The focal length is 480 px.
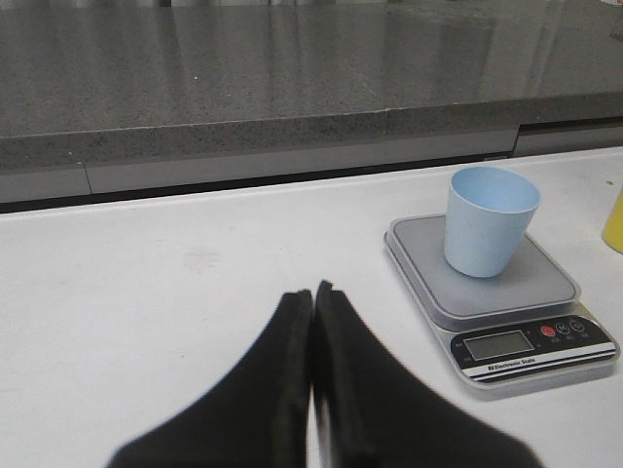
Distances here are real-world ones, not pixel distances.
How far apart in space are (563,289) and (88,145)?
0.51m

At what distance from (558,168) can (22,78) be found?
30.15 inches

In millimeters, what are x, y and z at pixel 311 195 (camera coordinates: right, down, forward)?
(0, -22, 618)

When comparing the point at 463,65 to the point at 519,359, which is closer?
the point at 519,359

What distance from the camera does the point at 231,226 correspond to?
0.56 m

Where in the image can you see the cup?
[491, 222]

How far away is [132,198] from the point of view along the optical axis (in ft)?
2.01

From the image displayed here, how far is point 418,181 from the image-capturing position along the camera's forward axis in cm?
65.2

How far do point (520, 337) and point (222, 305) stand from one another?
266mm

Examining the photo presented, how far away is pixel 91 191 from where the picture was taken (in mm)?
592

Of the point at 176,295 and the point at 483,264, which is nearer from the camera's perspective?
the point at 483,264

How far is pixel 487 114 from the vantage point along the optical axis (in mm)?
654

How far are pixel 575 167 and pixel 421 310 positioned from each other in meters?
0.41

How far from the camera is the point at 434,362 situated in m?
0.41

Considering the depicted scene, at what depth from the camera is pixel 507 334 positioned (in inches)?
16.08

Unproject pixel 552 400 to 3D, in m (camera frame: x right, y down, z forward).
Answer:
(0.190, 0.148, 0.380)

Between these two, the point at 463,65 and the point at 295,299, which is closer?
the point at 295,299

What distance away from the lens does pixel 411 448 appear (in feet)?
0.19
